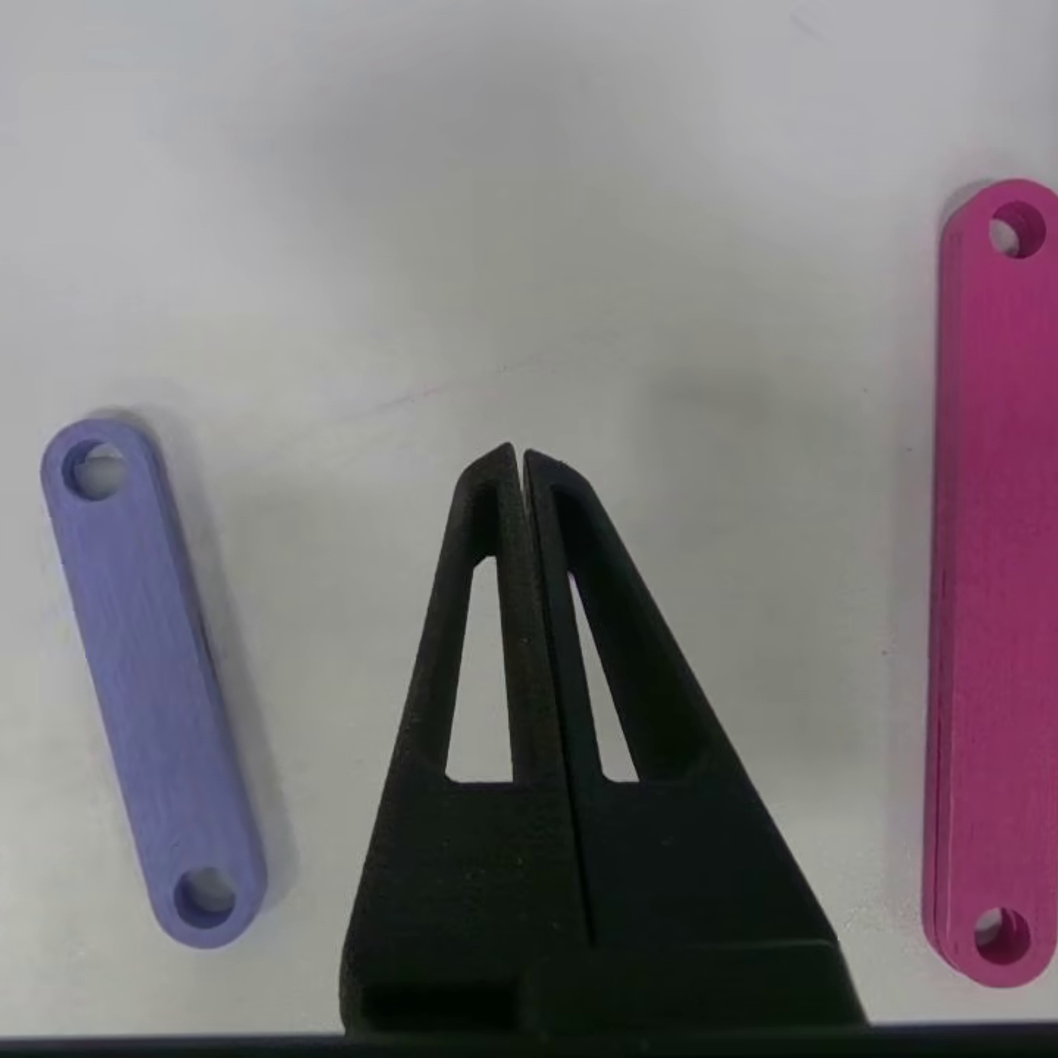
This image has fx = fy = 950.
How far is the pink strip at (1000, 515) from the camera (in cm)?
15.2
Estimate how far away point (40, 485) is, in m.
0.162
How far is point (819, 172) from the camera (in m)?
0.160
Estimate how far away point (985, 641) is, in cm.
15.0
